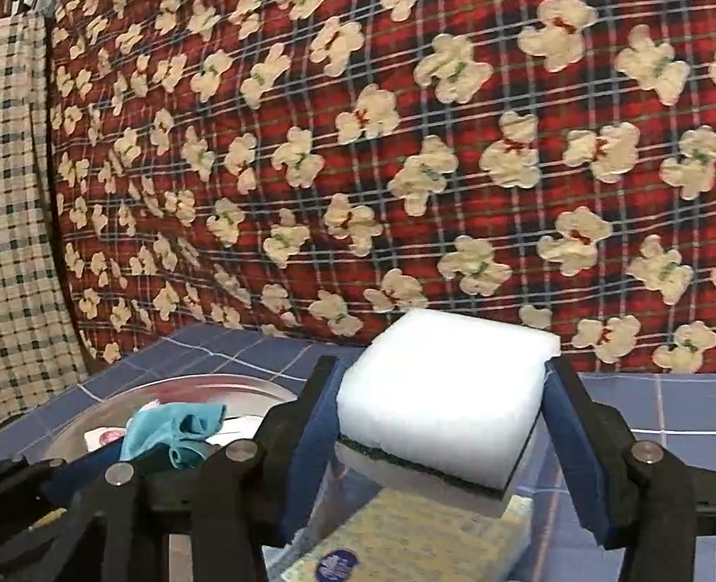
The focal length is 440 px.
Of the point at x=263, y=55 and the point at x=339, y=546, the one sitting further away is the point at x=263, y=55.
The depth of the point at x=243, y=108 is 514 millimetres.
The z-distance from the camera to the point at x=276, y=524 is 69 millimetres.
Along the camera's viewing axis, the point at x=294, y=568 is 213 millimetres out.
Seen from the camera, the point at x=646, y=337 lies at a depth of 399 millimetres.
